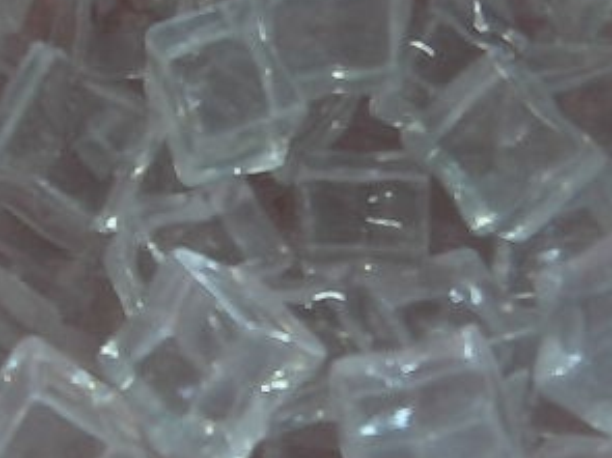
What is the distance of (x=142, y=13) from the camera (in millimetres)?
186

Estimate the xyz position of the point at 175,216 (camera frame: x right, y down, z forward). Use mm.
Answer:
(-23, -2, 170)

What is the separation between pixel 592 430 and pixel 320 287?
0.050 m

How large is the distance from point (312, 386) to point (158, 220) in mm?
40

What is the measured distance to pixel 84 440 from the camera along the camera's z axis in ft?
0.424

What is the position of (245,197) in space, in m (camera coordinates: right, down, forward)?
(-0.011, -0.006, 0.175)

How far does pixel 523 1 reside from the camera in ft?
0.627

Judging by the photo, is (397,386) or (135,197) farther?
(135,197)

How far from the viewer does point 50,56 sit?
0.167 metres

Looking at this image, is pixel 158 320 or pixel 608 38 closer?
pixel 158 320

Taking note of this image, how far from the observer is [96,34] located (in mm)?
182

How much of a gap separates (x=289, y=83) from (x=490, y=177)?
4.0 cm

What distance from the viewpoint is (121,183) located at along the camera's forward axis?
6.70 inches

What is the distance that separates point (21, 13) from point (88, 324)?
2.29 inches

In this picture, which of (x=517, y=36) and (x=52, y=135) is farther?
(x=517, y=36)

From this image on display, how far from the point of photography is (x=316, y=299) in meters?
0.173

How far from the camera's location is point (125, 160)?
17.1 centimetres

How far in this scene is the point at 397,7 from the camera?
0.177m

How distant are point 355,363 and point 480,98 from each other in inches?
2.17

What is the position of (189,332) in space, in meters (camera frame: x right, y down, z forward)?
(-0.018, 0.016, 0.149)

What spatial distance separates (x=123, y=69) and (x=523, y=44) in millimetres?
76
